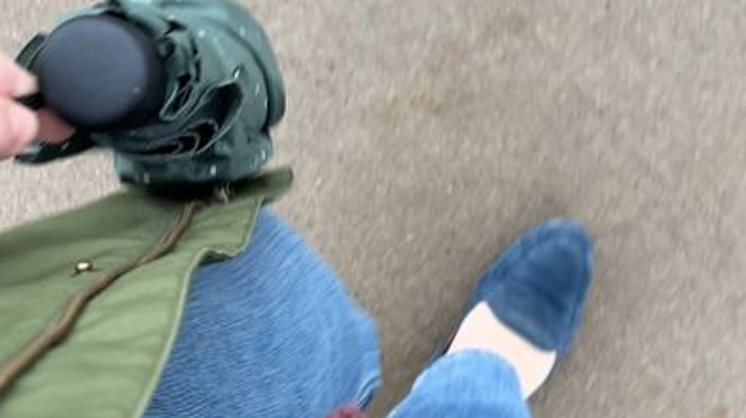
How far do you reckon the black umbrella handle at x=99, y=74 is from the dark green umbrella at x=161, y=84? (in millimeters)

23 mm

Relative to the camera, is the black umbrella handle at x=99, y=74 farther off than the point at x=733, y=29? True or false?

false

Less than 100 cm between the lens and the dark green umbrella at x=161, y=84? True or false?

true

